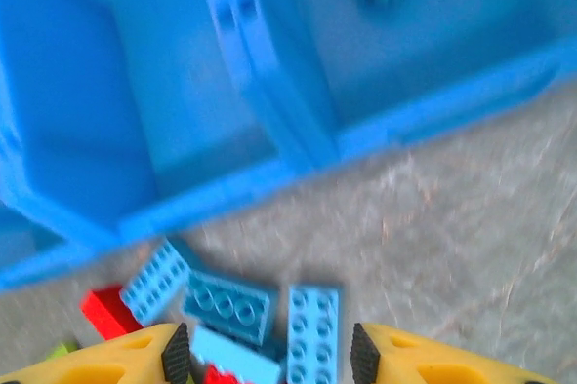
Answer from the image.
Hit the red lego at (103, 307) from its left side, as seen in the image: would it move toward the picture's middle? yes
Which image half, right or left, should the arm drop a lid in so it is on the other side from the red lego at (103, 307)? right
